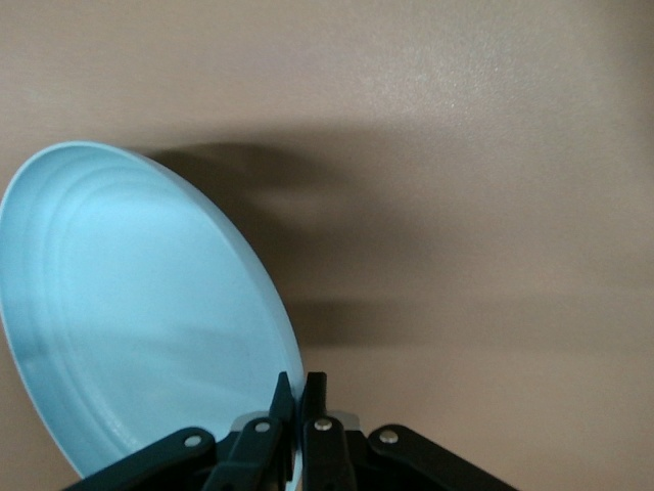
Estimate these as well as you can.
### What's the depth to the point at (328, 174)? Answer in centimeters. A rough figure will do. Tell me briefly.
Looking through the camera, the point at (328, 174) is about 20 centimeters away.

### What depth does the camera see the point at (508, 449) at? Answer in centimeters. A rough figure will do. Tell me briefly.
The camera sees the point at (508, 449) at a depth of 24 centimeters.

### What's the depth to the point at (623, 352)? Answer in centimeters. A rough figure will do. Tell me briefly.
The point at (623, 352) sits 21 centimeters from the camera.

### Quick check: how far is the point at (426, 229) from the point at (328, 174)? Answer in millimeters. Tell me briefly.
Going straight from the point at (426, 229) to the point at (328, 174) covers 58 millimeters.

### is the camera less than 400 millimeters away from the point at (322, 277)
Yes

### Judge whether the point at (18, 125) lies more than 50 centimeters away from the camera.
No

